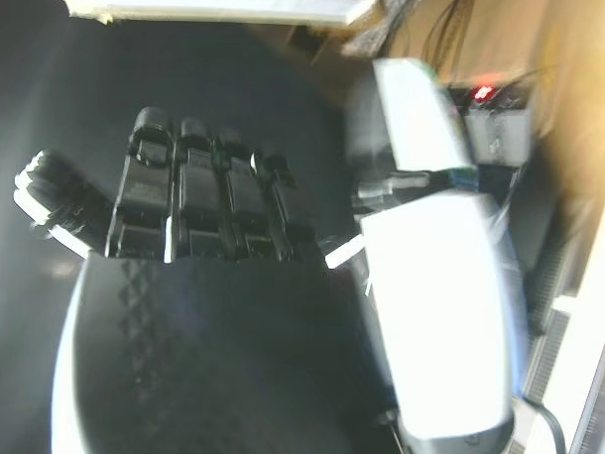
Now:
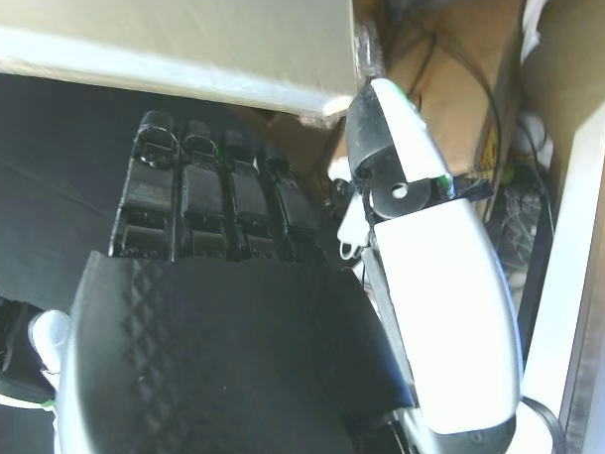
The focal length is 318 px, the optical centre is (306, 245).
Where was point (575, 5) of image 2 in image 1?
out of view
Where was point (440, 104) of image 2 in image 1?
[495, 3]
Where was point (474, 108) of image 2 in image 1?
[533, 2]
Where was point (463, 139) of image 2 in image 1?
[520, 39]
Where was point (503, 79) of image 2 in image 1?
out of view
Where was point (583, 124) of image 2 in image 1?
out of view
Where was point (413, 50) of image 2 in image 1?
out of view
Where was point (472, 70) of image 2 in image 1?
out of view
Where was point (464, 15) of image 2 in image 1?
out of view
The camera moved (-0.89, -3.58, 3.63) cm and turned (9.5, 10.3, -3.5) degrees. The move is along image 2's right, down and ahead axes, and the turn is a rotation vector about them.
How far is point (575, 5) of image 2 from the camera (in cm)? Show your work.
Same point in image 1: out of view, so can't triangulate
Depth by eye: about 43.2 cm
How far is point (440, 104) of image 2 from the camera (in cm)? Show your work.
Same point in image 1: (495, 3)
Lens distortion: too large to triangulate
Depth by eye: about 54.7 cm
